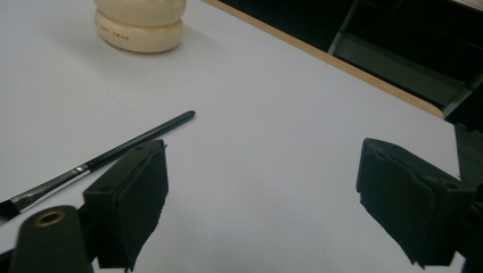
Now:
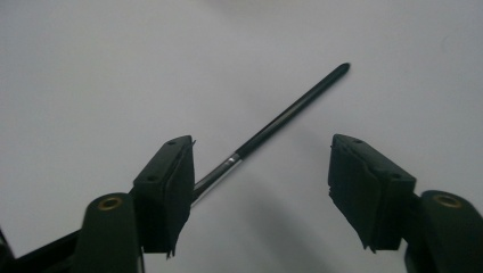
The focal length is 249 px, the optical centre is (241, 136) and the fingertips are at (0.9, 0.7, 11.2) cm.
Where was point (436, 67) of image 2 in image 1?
[254, 119]
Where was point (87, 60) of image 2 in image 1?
out of view
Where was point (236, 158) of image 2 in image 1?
[85, 168]
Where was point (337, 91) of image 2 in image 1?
[184, 127]
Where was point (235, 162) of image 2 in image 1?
[82, 171]
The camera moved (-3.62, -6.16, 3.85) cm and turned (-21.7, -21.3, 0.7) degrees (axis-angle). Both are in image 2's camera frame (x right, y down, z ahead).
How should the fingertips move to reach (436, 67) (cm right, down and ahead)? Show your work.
Match in image 1: (254, 119)
Lens distortion: small
With the camera's turn undone = (254, 119) rotated by (21.7, 21.3, -0.7) degrees = (361, 7)
Parallax in x = 361 - 436 = -75 px
Pixels from centre = 361 - 241 = 120 px
Depth = (focal length · move right - pixels from centre · move ahead) / parallax = (249 · (-3.62) - 120 · 3.85) / (-75) = (-901.38 - 462) / (-75) = -1363.38 / (-75) = 18.2 cm
Right of the camera ≈ 14.5 cm
Down from the camera ≈ -5.1 cm
Offset = (right, down, depth) - fingertips = (14.5, -5.1, 18.2) - (0.9, 0.7, 11.2) = (13.6, -5.8, 7.0) cm
If I closed now, would that point be between the fingertips? no
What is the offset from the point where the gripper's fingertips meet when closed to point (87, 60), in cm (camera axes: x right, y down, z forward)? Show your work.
Match in image 1: out of view, so can't triangulate
Estimated depth ≈ 19.9 cm
Right of the camera ≈ -12.5 cm
Down from the camera ≈ -6.1 cm
Offset = (right, down, depth) - fingertips = (-12.5, -6.1, 19.9) - (0.9, 0.7, 11.2) = (-13.4, -6.8, 8.7) cm
If I closed now, would that point be between the fingertips? no
